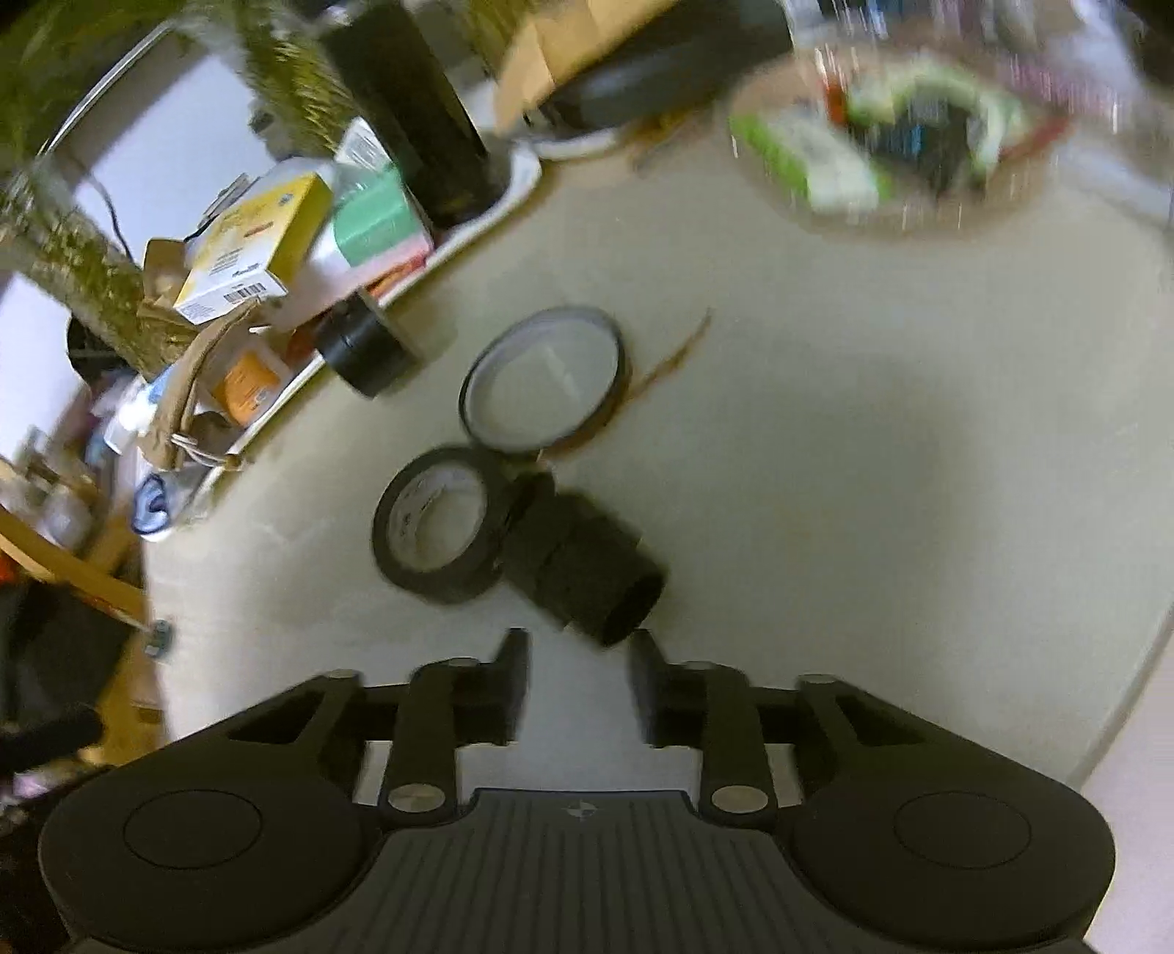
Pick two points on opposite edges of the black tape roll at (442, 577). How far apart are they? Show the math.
Real size ≈ 7.0 cm
Edge pixels: (420, 595), (468, 447)
Size in the image = √((468 - 420)² + (595 - 447)²) = 156 px
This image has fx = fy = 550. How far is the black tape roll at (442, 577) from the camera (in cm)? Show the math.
Depth = focal length × real size / size in the image = 550 × 7.0 / 156 = 24.7 cm
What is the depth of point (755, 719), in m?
0.078
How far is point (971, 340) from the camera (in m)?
0.202
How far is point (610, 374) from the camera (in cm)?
25.9
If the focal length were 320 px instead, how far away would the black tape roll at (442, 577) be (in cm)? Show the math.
Depth = focal length × real size / size in the image = 320 × 7.0 / 156 = 14.4 cm
